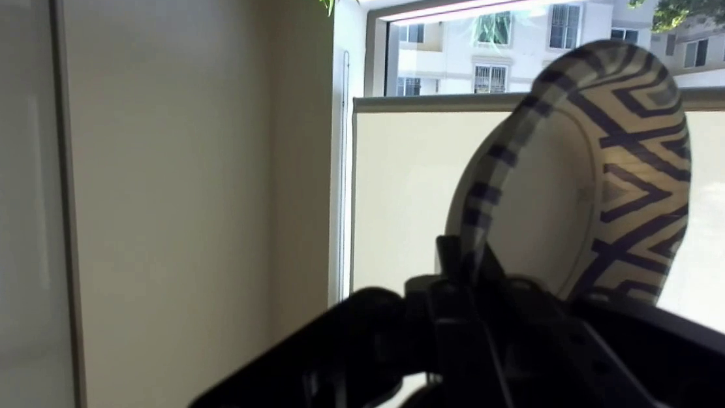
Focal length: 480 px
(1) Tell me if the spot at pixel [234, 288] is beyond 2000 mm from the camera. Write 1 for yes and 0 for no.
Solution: 0
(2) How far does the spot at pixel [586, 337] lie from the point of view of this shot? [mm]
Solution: 94 mm
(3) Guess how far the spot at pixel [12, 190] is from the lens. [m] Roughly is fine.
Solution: 0.81 m
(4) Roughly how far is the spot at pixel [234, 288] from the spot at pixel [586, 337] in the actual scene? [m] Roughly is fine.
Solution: 1.03 m
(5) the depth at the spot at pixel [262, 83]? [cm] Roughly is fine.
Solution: 104 cm
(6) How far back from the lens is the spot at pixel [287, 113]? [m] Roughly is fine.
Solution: 1.03 m
